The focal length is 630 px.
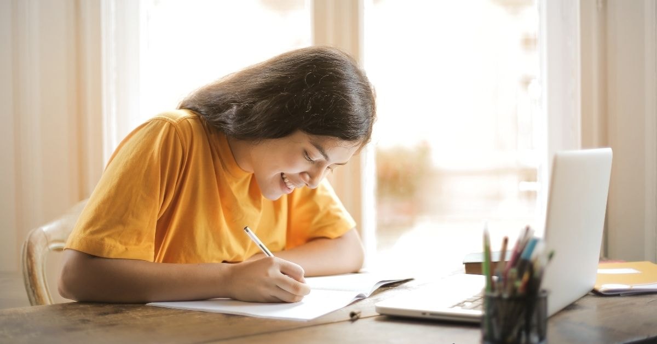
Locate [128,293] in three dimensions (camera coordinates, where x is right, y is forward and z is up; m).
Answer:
(-0.39, 1.22, -0.24)

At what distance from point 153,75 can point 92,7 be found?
0.32 metres

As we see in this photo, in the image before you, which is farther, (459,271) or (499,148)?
(499,148)

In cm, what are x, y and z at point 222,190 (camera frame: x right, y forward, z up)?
(-26, 155, -5)

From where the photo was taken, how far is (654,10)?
199 centimetres

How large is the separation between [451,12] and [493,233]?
82 cm

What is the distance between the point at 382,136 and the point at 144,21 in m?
1.02

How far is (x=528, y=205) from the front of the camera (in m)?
2.27

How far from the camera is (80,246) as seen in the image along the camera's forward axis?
1.21 meters

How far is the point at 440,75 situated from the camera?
229 cm

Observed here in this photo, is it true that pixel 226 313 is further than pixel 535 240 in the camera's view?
Yes

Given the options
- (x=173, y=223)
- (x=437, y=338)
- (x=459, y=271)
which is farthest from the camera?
(x=459, y=271)

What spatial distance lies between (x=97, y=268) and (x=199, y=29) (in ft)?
4.61

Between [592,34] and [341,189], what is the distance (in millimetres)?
991

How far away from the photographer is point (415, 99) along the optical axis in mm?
2291

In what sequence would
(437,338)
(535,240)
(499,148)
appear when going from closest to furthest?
(535,240), (437,338), (499,148)

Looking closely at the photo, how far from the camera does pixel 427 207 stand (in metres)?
2.31

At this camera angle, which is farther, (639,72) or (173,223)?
(639,72)

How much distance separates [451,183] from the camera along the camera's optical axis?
229cm

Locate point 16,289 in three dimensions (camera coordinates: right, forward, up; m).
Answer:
(-1.14, 2.28, -0.43)

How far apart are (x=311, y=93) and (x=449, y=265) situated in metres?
1.17

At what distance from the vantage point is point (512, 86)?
7.43 feet

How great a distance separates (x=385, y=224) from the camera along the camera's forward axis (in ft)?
7.59
